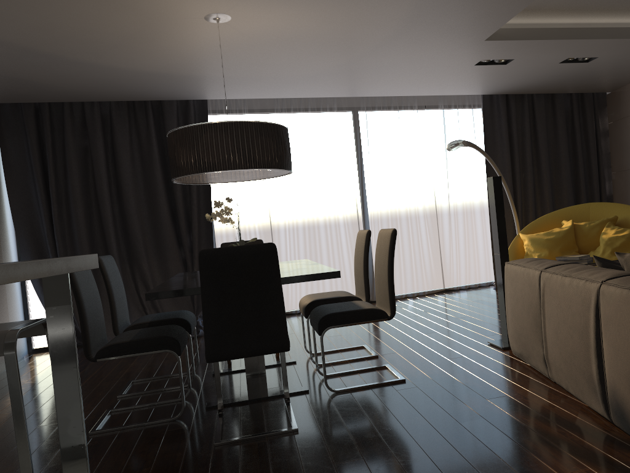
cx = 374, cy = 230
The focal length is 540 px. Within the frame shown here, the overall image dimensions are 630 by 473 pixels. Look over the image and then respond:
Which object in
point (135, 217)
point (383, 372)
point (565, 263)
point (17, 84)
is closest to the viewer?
point (565, 263)

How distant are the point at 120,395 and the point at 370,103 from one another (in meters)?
4.54

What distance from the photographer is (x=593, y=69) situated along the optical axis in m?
6.11

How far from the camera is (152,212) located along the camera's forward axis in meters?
5.88

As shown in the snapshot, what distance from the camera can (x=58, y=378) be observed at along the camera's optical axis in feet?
4.89

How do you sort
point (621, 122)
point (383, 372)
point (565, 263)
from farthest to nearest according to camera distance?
point (621, 122) → point (383, 372) → point (565, 263)

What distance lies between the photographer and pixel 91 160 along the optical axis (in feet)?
18.5

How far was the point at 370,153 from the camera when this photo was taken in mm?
6920

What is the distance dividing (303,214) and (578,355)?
4.44 metres

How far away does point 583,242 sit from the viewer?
18.2 ft

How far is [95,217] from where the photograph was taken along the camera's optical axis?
569cm

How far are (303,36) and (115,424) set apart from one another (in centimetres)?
298

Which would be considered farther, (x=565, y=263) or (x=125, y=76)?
(x=125, y=76)

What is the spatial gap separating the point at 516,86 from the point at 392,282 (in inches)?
163

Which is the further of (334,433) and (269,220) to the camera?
(269,220)

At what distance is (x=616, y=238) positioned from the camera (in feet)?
17.1

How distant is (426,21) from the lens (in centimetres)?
412

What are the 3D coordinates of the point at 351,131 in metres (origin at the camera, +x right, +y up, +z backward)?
(-0.29, 1.25, -6.82)

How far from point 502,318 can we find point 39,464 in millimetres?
3016

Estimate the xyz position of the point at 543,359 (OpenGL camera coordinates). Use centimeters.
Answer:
(97, -74, -310)

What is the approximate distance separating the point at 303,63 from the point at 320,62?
16 cm

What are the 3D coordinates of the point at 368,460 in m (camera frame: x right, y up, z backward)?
(-0.03, -0.98, -2.32)
